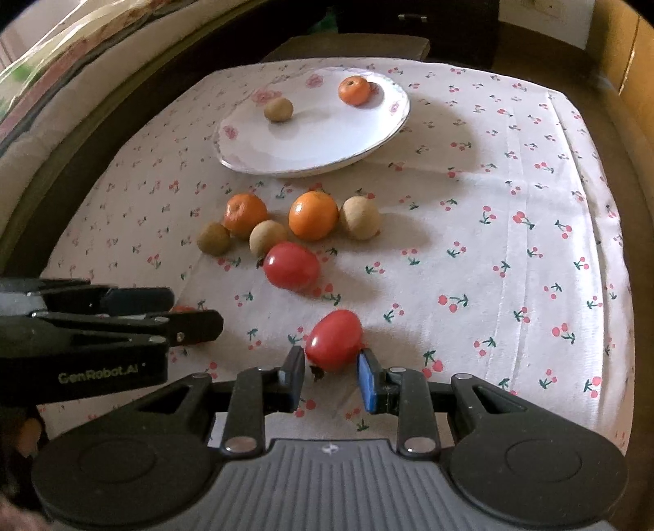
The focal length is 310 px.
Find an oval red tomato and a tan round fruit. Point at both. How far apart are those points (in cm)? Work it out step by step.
Oval red tomato: pixel (334, 343), depth ≈ 14.1 cm
Tan round fruit: pixel (359, 214), depth ≈ 19.2 cm
Offset in the image plane ≈ 7.4 cm
Depth offset = 19.2 - 14.1 = 5.1 cm
Distance = √(offset in the image plane² + depth offset²) = √(7.4² + 5.1²) = 9.0 cm
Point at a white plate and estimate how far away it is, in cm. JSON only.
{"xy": [328, 135], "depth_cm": 26.3}
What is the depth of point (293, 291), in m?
0.203
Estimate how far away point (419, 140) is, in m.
0.248
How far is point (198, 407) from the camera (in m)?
0.070
